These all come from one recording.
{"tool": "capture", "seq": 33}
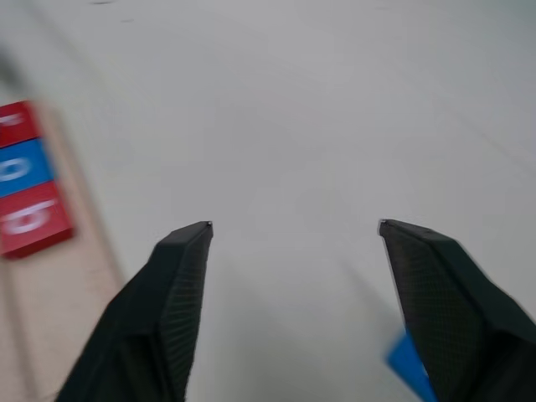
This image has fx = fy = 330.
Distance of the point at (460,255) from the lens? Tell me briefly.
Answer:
72 millimetres, roughly.
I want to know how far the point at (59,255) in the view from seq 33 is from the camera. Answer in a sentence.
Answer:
The point at (59,255) in the view from seq 33 sits about 143 millimetres away.
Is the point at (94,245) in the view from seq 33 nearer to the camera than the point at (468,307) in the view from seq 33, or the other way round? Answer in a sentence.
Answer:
Pretty sure it's the point at (468,307) in the view from seq 33.
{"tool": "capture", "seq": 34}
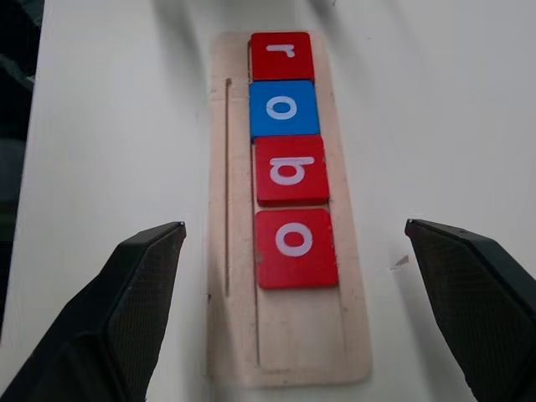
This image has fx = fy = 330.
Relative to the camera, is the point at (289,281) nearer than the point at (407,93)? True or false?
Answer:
True.
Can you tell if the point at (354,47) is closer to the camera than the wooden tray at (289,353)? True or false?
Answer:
False.
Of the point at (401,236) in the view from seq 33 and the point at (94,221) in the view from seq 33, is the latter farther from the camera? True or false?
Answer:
True.
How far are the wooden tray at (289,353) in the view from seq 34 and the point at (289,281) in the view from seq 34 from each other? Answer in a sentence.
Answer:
I get 25 millimetres.
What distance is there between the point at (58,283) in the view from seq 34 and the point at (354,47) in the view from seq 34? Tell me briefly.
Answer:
Close to 167 millimetres.
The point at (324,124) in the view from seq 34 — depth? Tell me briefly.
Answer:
Close to 139 millimetres.
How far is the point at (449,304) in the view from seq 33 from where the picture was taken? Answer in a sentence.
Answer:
The camera is 67 millimetres from the point at (449,304) in the view from seq 33.
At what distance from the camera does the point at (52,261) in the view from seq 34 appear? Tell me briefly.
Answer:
Maybe 126 millimetres.
